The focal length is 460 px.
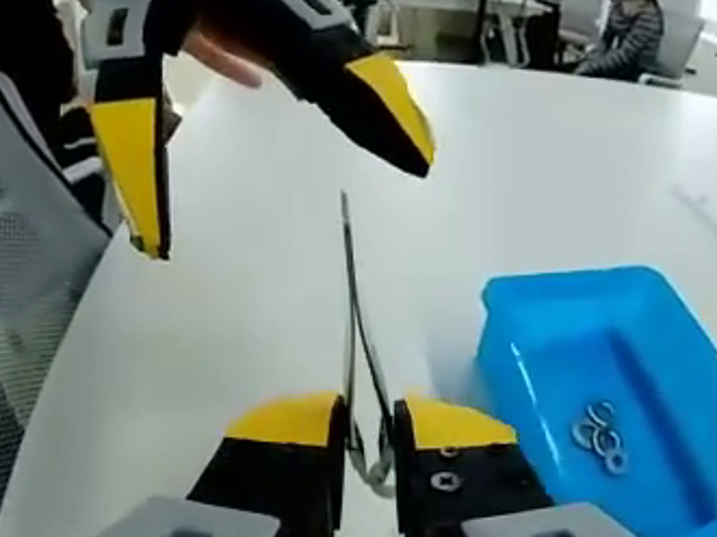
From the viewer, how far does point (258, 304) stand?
0.939 feet

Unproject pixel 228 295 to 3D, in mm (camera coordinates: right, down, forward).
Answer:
(-84, 19, 290)

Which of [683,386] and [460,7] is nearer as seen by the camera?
[683,386]

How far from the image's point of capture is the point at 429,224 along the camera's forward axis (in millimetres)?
365

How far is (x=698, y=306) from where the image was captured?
0.287 meters

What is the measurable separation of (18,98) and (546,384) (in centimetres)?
39.8

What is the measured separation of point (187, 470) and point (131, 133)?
15.7cm

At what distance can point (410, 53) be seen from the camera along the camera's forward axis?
2.950m

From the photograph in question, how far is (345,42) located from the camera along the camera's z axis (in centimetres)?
15.7

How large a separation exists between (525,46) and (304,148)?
7.342ft

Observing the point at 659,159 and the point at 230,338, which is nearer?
the point at 230,338

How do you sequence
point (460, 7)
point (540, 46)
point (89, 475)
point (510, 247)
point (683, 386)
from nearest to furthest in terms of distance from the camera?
point (89, 475) → point (683, 386) → point (510, 247) → point (460, 7) → point (540, 46)

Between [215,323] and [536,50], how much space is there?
8.279ft

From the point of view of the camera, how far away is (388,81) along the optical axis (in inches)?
6.00

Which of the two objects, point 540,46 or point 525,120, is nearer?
point 525,120

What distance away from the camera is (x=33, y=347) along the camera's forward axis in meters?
0.261

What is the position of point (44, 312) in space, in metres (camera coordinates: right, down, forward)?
(-0.226, 0.042, 0.275)

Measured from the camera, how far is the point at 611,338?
261mm

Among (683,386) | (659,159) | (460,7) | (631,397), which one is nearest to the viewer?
(683,386)

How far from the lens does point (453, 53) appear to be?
2593 millimetres

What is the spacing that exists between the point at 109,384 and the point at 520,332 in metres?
0.234

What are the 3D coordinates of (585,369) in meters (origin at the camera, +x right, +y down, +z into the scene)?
(0.134, 0.065, 0.248)

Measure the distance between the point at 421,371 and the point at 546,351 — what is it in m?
0.078
